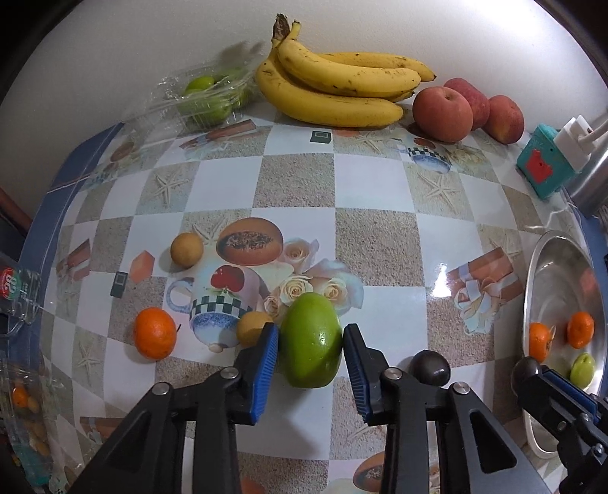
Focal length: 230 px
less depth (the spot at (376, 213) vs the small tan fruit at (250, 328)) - The small tan fruit at (250, 328).
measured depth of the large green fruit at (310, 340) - 11.4 centimeters.
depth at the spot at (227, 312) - 15.4 centimeters.
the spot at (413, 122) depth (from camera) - 22.6 centimeters.
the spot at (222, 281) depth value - 16.2 centimeters.
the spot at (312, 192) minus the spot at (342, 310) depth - 3.1 centimeters.
